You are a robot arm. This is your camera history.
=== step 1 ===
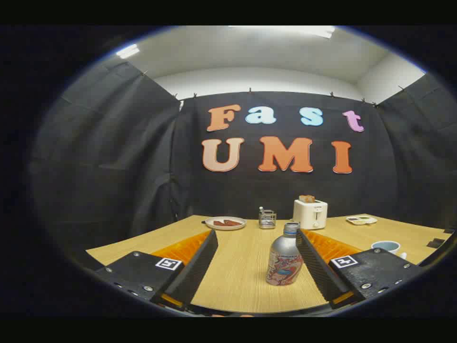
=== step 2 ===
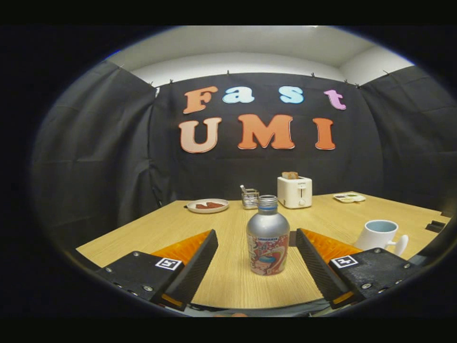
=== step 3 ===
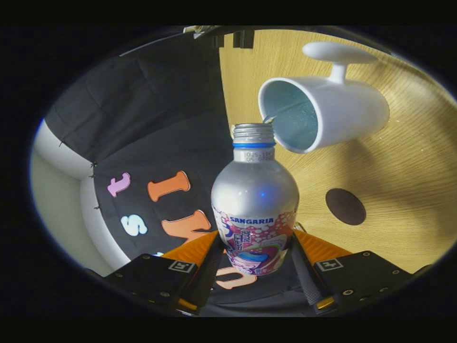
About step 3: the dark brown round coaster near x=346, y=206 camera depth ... 7.0 inches
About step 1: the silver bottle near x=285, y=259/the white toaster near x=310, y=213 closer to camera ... the silver bottle
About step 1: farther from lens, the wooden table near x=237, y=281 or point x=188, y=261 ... the wooden table near x=237, y=281
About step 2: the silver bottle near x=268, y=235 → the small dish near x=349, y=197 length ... 25.3 inches
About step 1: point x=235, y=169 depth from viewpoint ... 35.8 inches
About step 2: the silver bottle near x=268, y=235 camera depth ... 7.3 inches
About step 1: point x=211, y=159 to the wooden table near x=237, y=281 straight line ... 31.6 inches
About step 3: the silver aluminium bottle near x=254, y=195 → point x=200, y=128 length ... 28.0 inches
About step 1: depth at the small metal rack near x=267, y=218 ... 25.3 inches
